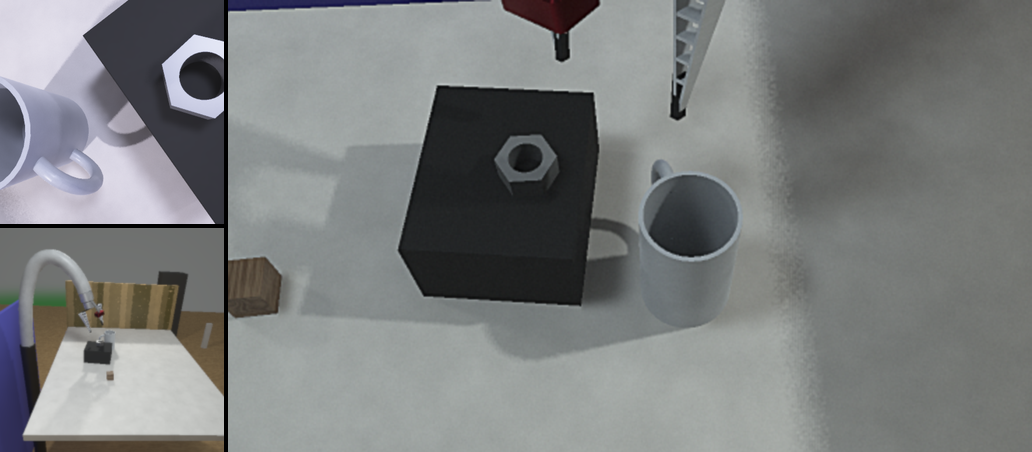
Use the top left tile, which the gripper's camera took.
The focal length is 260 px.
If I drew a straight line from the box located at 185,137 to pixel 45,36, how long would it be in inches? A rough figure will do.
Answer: 7 inches.
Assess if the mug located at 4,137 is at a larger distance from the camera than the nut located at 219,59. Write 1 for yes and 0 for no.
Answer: 1
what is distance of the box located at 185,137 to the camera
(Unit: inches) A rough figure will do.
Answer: 6 inches.
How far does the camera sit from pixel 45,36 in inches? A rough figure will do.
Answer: 10 inches.
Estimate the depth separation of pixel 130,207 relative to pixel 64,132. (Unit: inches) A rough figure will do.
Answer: 2 inches.
